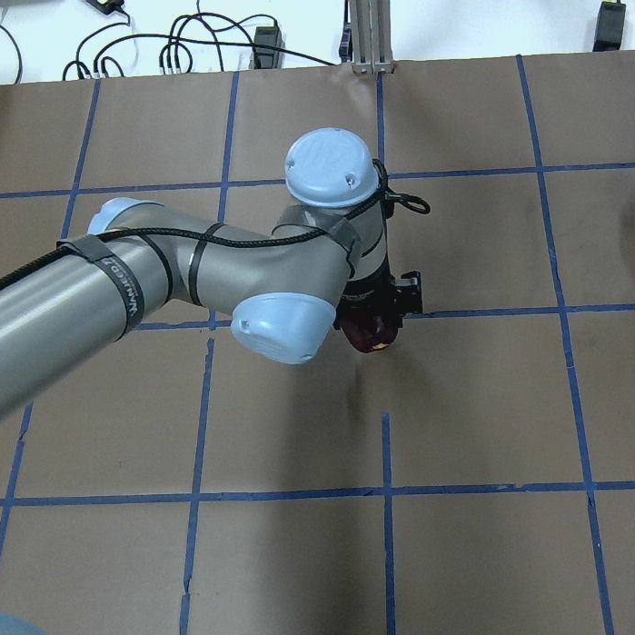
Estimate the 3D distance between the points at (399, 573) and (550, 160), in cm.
64.3
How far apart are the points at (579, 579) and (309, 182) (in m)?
0.55
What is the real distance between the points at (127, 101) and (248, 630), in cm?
86.0
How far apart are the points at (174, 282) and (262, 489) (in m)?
0.36
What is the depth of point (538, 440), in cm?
80.0
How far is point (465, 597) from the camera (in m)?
0.73
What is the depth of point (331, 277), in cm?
52.1
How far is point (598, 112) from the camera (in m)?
1.01
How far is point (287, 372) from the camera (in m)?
0.86
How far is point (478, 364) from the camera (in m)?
0.84
